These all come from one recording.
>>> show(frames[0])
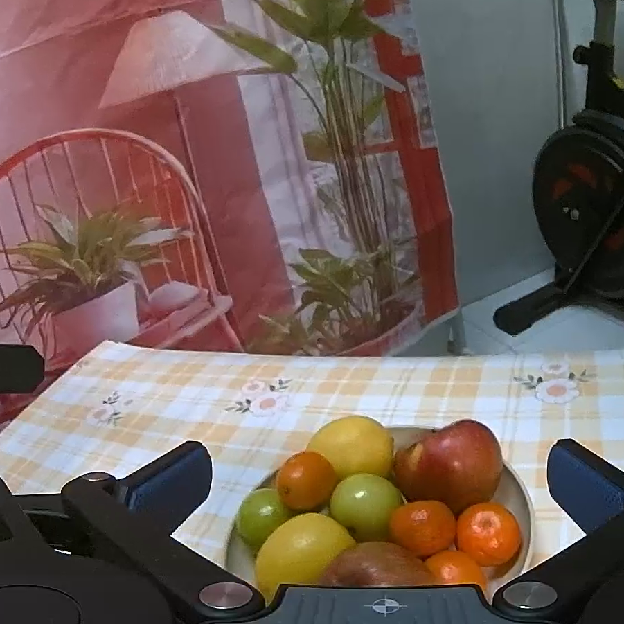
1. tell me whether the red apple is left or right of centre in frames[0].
right
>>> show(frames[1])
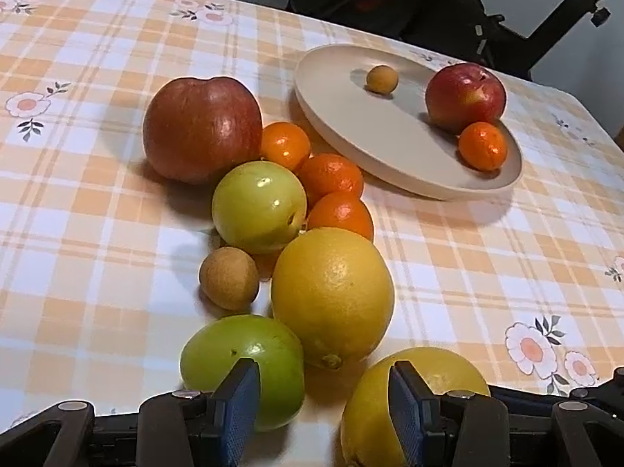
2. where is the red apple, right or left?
left
